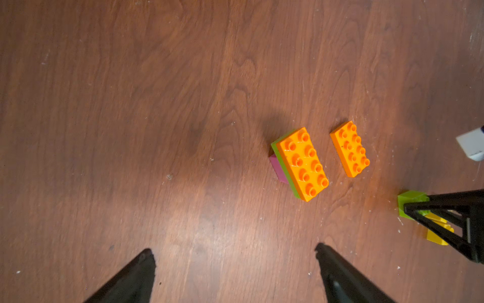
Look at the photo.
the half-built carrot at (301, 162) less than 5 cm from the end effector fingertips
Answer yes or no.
no

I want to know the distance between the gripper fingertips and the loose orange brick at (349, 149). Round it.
19 cm

